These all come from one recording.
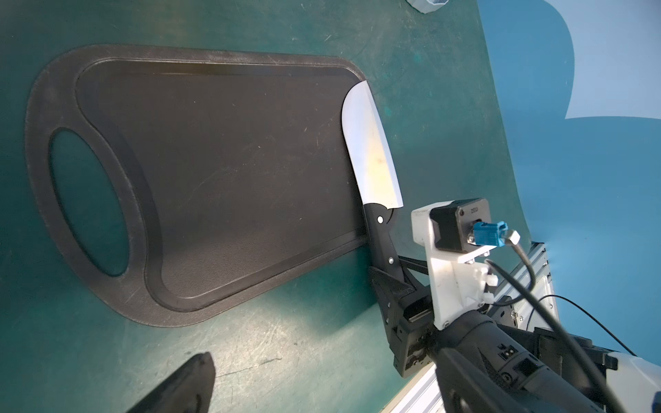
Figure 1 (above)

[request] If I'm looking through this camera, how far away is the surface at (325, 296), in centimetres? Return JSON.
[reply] {"answer_cm": 24.8}
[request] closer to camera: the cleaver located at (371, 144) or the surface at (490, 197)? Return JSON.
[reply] {"answer": "cleaver located at (371, 144)"}
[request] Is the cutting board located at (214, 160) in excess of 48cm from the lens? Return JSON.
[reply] {"answer": false}
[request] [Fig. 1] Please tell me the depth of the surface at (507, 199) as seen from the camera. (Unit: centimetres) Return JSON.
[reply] {"answer_cm": 46.5}
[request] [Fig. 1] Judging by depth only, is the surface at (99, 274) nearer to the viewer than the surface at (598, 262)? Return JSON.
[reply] {"answer": true}
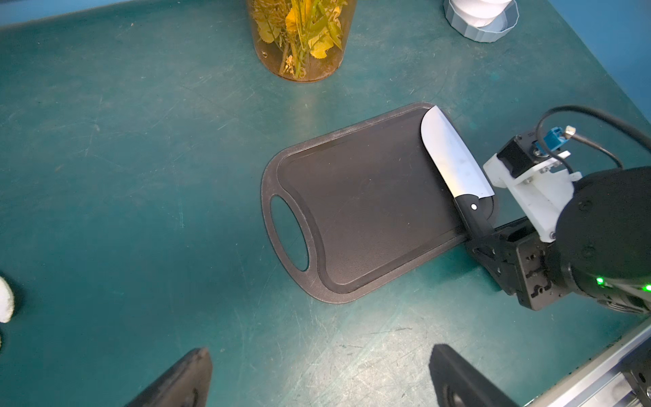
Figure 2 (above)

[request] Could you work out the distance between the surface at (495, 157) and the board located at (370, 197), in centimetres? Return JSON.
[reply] {"answer_cm": 13.7}
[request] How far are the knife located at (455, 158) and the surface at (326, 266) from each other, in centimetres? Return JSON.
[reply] {"answer_cm": 23.0}
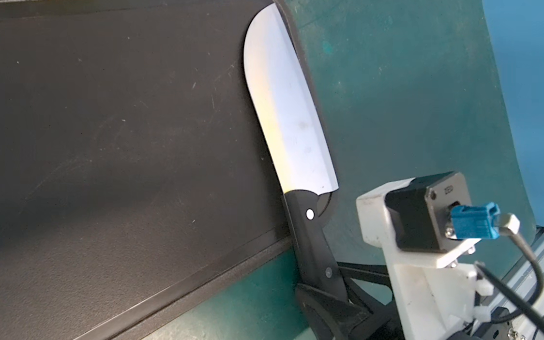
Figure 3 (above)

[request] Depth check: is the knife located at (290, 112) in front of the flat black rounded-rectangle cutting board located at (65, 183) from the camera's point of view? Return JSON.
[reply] {"answer": false}
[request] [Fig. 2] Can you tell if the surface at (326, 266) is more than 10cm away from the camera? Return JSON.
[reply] {"answer": true}
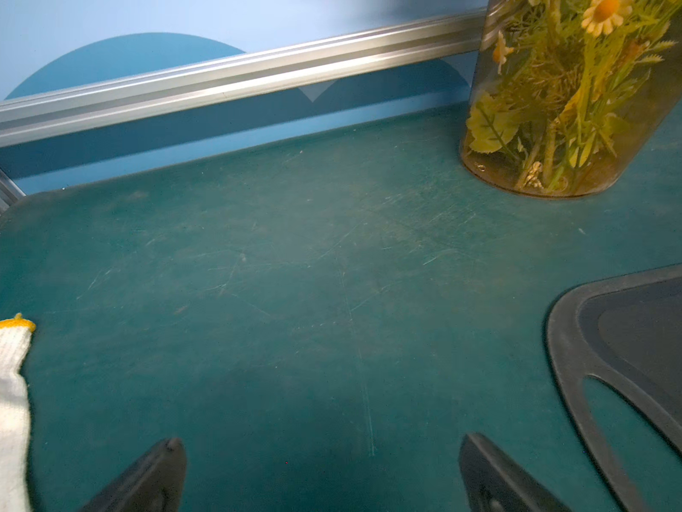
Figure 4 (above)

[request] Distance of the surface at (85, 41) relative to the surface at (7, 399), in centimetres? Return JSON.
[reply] {"answer_cm": 31.8}
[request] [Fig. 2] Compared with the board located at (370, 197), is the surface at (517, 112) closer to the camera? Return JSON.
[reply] {"answer": false}
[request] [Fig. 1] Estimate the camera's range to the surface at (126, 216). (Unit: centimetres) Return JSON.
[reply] {"answer_cm": 16.9}
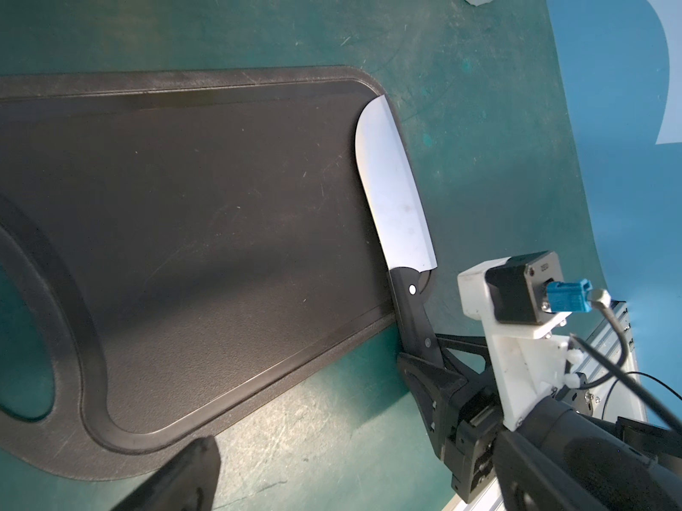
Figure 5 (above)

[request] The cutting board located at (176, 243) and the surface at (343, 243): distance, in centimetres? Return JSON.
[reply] {"answer_cm": 11.5}
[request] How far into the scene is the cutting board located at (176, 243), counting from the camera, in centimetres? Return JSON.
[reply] {"answer_cm": 18.2}
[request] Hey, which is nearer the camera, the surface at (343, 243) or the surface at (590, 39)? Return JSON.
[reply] {"answer": "surface at (343, 243)"}
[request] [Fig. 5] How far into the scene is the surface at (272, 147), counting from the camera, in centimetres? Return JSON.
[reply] {"answer_cm": 21.4}
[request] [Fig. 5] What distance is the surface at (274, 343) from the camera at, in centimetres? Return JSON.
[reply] {"answer_cm": 20.4}
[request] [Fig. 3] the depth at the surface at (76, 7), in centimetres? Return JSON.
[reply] {"answer_cm": 19.1}
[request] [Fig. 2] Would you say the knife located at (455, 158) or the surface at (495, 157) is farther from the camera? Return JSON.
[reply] {"answer": "knife located at (455, 158)"}
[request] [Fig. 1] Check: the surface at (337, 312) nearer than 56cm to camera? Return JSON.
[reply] {"answer": true}
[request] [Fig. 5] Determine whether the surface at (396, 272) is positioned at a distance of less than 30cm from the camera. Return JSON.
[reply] {"answer": true}
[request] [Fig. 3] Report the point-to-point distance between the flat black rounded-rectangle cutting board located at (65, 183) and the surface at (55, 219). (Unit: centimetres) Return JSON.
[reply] {"answer_cm": 2.0}
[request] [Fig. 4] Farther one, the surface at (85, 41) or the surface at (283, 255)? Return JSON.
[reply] {"answer": "surface at (85, 41)"}
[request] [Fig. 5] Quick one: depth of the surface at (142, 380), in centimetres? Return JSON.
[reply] {"answer_cm": 16.9}
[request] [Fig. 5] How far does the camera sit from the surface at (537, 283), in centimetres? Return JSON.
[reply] {"answer_cm": 14.0}
